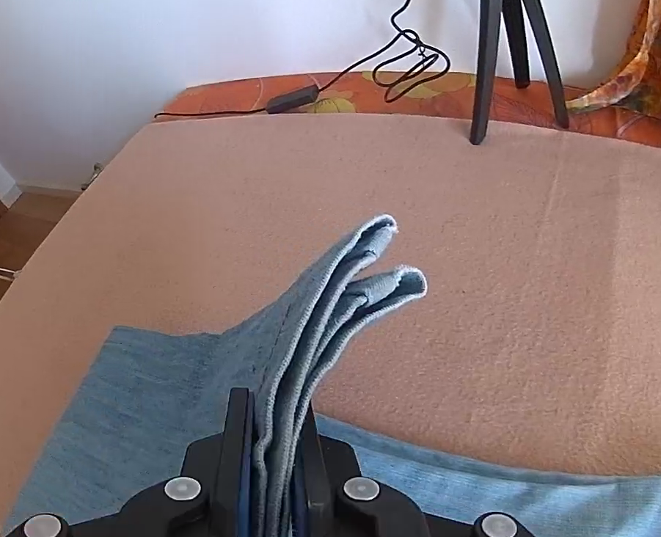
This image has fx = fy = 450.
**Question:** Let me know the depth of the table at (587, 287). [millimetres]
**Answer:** 265 mm

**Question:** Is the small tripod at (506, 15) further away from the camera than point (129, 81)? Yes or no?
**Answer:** no

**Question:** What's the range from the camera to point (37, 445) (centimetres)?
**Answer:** 29.8 cm

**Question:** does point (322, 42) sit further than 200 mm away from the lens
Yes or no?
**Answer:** yes

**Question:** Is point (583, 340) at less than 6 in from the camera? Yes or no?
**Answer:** no

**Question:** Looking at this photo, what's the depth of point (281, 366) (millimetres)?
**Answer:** 102 mm

